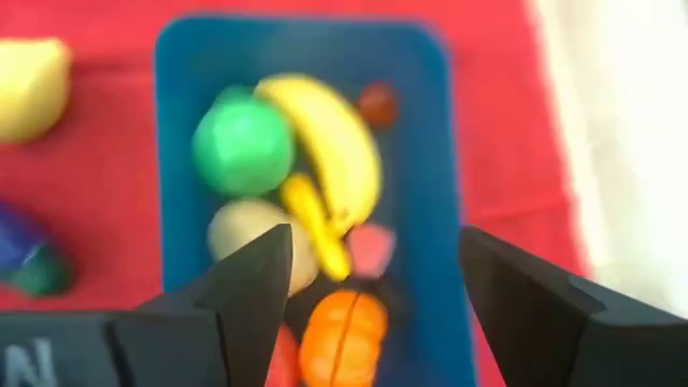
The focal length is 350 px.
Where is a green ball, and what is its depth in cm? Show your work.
Location: (242, 145)
Edge pixels: (202, 117), (285, 177)
Apparent size = √((285 - 202)² + (177 - 117)²) = 102 px
Physical size ≈ 4.7 cm
Depth = focal length · physical size / apparent size = 350 · 4.7 / 102 = 16.1 cm
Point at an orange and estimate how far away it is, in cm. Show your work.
Location: (343, 338)
Edge pixels: (305, 332), (381, 350)
Apparent size = √((381 - 305)² + (350 - 332)²) = 78 px
Physical size ≈ 3.8 cm
Depth = focal length · physical size / apparent size = 350 · 3.8 / 78 = 17.1 cm
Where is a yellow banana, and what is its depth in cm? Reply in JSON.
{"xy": [327, 158], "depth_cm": 18.2}
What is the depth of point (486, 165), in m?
0.238
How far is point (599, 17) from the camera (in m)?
0.265
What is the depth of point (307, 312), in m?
0.194
